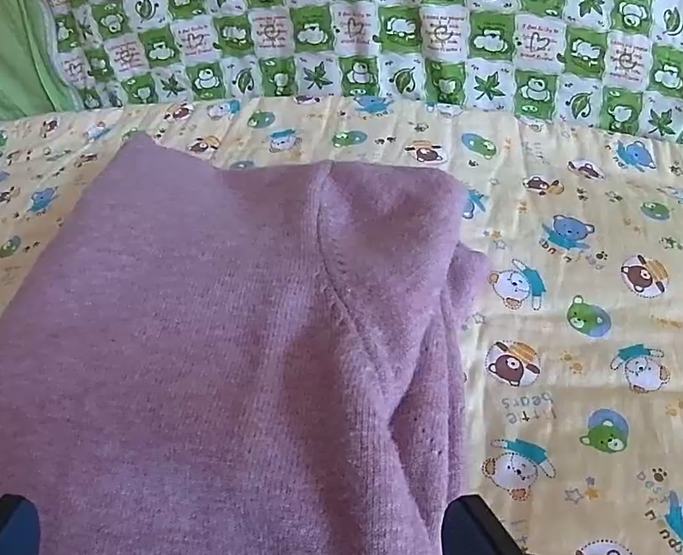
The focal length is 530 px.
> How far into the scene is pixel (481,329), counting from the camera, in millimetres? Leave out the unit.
304
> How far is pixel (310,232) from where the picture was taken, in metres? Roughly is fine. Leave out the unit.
0.27
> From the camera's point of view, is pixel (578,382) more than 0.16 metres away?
yep
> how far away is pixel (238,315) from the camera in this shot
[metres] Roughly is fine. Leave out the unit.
0.23
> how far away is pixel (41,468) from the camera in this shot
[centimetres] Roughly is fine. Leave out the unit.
18
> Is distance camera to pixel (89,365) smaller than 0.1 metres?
nope
